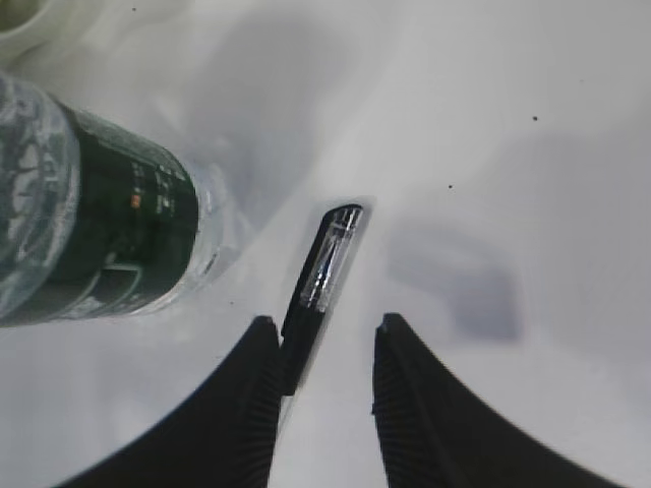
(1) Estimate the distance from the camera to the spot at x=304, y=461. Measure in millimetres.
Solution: 172 mm from the camera.
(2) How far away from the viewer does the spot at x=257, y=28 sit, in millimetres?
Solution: Roughly 197 mm from the viewpoint.
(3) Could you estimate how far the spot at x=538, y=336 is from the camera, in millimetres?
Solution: Approximately 160 mm.
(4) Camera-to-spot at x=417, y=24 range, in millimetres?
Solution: 182 mm from the camera.
